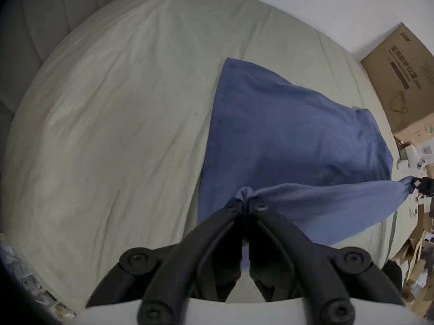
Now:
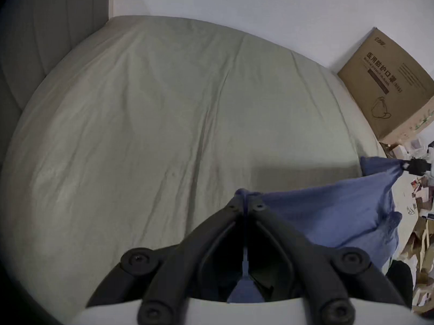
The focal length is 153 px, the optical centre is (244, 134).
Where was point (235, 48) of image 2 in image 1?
[263, 18]
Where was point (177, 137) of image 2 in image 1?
[203, 86]
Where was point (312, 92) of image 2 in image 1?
[335, 71]
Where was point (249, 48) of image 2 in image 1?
[276, 20]
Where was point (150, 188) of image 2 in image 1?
[170, 129]
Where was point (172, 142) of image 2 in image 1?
[197, 89]
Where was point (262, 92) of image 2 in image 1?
[287, 60]
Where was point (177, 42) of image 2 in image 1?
[206, 7]
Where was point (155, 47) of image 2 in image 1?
[184, 9]
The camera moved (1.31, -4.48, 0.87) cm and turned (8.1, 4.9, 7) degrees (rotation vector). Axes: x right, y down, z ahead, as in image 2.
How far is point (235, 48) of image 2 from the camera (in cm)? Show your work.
Match in image 1: (263, 18)
Lens distortion: too large to triangulate
Estimated depth: about 52.6 cm
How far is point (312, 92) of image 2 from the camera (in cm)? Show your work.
Match in image 1: (335, 71)
Lens distortion: too large to triangulate
Estimated depth: about 55.5 cm
